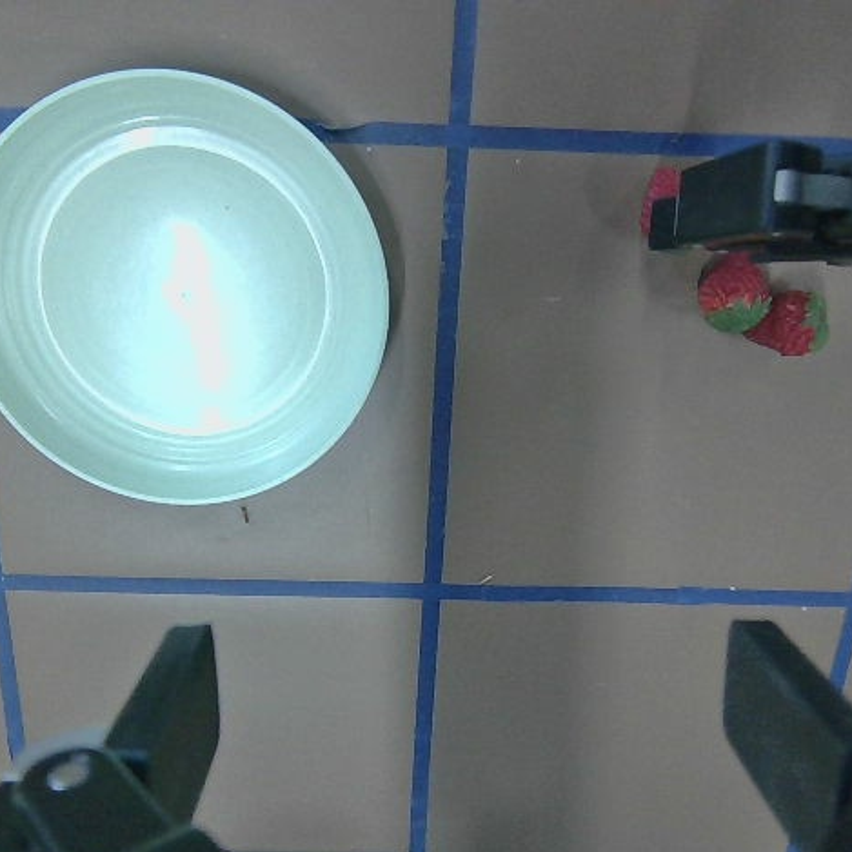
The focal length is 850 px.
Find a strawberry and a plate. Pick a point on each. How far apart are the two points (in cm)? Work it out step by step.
Strawberry: pixel (731, 289), depth ~ 38.7 cm
Plate: pixel (169, 289), depth ~ 40.1 cm
Offset in the image plane ~ 26.0 cm
Depth offset = 40.1 - 38.7 = 1.4 cm
Total distance = sqrt(offset in the image plane**2 + depth offset**2) = sqrt(26.0**2 + 1.4**2) = 26.0 cm
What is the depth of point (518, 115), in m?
0.384
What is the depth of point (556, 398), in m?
0.431
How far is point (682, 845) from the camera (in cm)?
53.6
